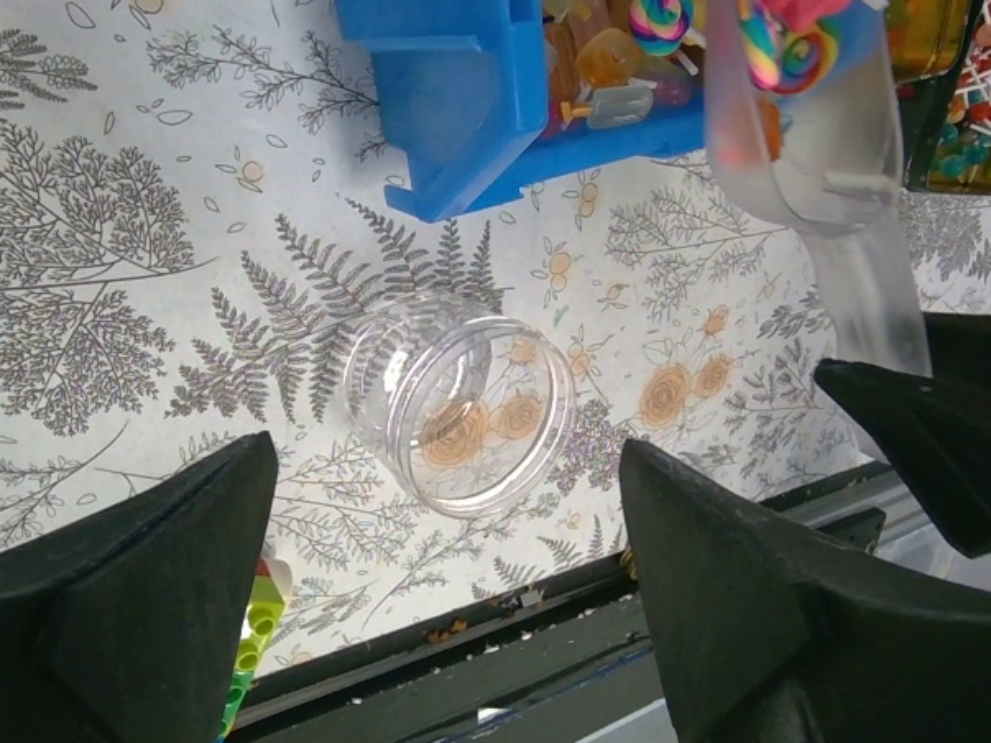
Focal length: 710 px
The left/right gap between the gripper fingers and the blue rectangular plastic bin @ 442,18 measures 1 millimetre to the left.
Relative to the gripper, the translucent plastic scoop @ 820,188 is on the right.
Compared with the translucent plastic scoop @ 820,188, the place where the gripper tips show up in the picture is lower.
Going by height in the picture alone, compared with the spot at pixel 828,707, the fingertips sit higher.
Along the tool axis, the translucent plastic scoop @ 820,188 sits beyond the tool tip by 93 millimetres.
